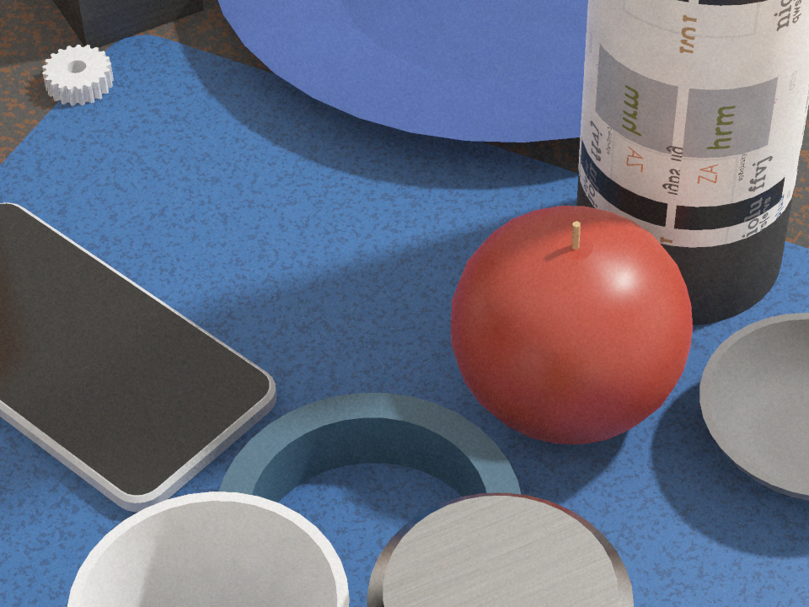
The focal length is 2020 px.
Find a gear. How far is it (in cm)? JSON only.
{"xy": [77, 75], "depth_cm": 80.5}
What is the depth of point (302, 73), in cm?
78.9
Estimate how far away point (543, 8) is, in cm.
83.4
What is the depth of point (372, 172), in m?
0.776
